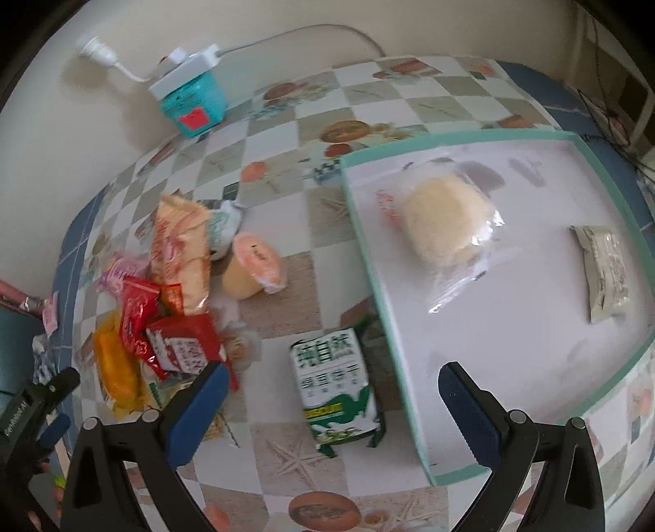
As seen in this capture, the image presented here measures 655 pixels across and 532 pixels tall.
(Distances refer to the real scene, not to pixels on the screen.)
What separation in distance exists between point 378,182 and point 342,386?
0.487 ft

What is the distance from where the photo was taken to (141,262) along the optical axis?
0.208 metres

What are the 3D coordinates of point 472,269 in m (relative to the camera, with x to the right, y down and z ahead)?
(0.096, -0.013, 0.153)

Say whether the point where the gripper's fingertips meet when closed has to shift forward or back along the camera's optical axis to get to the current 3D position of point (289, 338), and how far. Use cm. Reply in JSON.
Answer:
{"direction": "forward", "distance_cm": 4.3}

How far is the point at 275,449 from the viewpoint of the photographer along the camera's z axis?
14.9 centimetres

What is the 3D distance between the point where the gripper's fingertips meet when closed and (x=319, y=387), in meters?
0.021

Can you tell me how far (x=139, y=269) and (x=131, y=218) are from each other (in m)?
0.154

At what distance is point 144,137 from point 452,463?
630mm

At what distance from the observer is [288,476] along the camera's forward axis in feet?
0.461

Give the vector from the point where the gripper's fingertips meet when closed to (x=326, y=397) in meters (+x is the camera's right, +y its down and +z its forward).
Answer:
(-0.004, 0.024, 0.002)

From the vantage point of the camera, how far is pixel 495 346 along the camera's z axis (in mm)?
137

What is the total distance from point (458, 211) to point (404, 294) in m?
0.065

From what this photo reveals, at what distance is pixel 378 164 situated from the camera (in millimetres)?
180

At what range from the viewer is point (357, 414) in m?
0.124

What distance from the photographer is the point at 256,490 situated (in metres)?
0.140

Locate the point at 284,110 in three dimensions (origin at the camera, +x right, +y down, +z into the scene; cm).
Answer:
(-6.2, -23.3, 26.5)

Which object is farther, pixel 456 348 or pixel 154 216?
pixel 154 216

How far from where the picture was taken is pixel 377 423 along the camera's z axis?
0.120 meters

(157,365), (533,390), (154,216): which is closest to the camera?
(533,390)

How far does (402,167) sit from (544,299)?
0.150m

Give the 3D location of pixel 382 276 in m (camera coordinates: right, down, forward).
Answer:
(0.035, -0.008, 0.168)

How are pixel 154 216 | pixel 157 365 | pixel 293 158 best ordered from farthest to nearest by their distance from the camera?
pixel 154 216 → pixel 293 158 → pixel 157 365

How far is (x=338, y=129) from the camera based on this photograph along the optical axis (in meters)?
0.229

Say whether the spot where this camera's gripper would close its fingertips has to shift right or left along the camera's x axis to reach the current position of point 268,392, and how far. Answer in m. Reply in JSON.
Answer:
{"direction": "left", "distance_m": 0.046}

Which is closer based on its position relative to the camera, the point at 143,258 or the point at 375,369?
the point at 375,369

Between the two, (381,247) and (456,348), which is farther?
(381,247)

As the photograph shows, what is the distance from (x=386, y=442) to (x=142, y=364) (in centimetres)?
23.6
